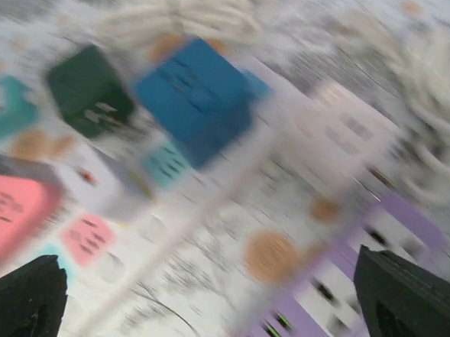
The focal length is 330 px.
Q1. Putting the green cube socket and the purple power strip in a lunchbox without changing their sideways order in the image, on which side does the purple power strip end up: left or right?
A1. right

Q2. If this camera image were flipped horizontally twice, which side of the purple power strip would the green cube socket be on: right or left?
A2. left

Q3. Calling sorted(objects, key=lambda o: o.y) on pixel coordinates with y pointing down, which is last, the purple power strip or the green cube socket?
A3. the purple power strip

